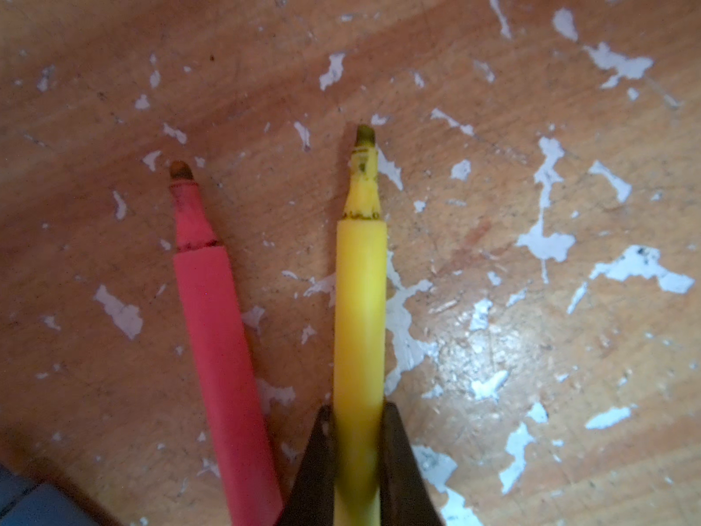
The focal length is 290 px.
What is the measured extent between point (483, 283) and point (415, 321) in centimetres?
2.4

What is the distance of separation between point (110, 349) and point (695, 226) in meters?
0.194

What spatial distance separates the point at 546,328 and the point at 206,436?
0.119m

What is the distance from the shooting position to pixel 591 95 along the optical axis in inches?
3.50

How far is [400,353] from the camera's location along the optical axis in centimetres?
9.8

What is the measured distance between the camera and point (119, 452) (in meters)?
0.105

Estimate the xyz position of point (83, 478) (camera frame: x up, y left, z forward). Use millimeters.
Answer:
(-70, 93, 106)

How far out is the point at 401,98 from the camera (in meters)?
0.091

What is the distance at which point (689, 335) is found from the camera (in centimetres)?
9.4

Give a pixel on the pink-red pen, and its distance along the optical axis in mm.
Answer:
(216, 346), 89 mm

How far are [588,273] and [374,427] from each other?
81 mm

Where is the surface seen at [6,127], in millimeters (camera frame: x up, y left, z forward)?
(41, 113, 96)

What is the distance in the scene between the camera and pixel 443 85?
0.296ft

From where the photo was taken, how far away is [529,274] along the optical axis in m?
0.095

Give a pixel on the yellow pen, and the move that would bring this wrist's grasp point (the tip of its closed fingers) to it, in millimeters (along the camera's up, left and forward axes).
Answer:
(359, 296), offset (39, -3, -12)

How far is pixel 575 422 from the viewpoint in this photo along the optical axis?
98 mm
